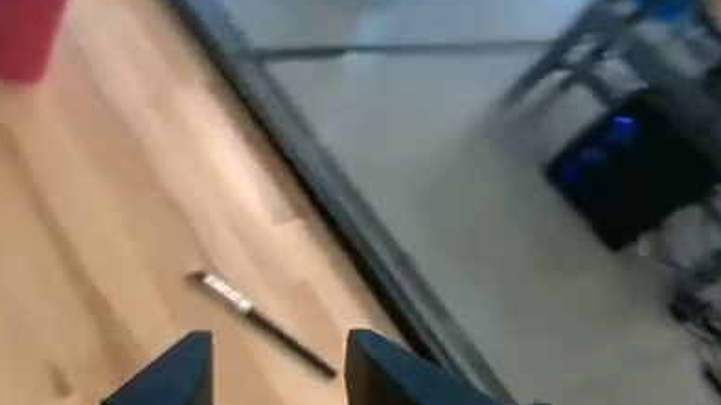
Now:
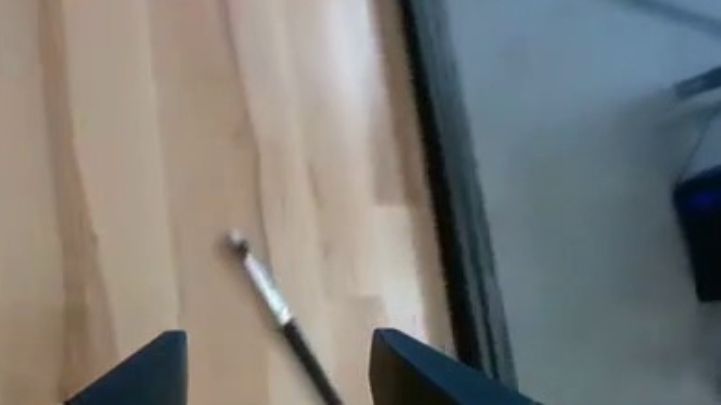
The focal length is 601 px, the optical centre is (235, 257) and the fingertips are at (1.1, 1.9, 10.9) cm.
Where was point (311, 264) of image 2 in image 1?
[250, 272]
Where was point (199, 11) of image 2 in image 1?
[116, 151]
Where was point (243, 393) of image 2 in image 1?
[236, 363]
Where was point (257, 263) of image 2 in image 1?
[214, 279]
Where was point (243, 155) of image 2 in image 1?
[181, 224]
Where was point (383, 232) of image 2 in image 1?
[289, 242]
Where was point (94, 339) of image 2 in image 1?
[130, 356]
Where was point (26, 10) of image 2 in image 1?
[13, 180]
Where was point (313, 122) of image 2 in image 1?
[218, 196]
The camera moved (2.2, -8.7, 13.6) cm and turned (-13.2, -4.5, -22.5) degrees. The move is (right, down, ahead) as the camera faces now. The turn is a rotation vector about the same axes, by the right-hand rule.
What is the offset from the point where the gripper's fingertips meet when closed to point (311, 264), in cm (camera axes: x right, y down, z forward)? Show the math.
In image 1: (250, 272)
Lens distortion: small
Corrected for the turn = (250, 272) rotated by (13.2, 4.5, 22.5) degrees = (317, 149)
Shift in y = 149 - 264 = -115 px
Pixels from centre = 149 - 257 = -108 px
Depth = (focal length * move down - pixels from centre * move ahead) / shift = (601 * (-8.7) - (-108) * 13.6) / (-115) = (-5228.7 - (-1468.8)) / (-115) = -3759.9 / (-115) = 32.7 cm
Right of the camera = (x - centre x) * depth / focal length = (311 - 235) * 32.7 / 601 = 4.1 cm
Down from the camera = (y - centre y) * depth / focal length = (264 - 257) * 32.7 / 601 = 0.4 cm
Offset = (right, down, depth) - fingertips = (4.1, 0.4, 32.7) - (1.1, 1.9, 10.9) = (3.0, -1.5, 21.8) cm
Is that point where the fingertips would close? no
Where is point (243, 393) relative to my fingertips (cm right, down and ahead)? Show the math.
In image 1: (236, 363)
Lens distortion: small
Corrected for the turn = (236, 363) rotated by (13.2, 4.5, 22.5) degrees = (269, 228)
Shift in y = 228 - 393 = -165 px
Pixels from centre = 228 - 257 = -29 px
Depth = (focal length * move down - pixels from centre * move ahead) / shift = (601 * (-8.7) - (-29) * 13.6) / (-165) = (-5228.7 - (-394.4)) / (-165) = -4834.3 / (-165) = 29.3 cm
Right of the camera = (x - centre x) * depth / focal length = (243 - 235) * 29.3 / 601 = 0.4 cm
Down from the camera = (y - centre y) * depth / focal length = (393 - 257) * 29.3 / 601 = 6.6 cm
Offset = (right, down, depth) - fingertips = (0.4, 6.6, 29.3) - (1.1, 1.9, 10.9) = (-0.7, 4.7, 18.4) cm
Is that point where the fingertips would close? no
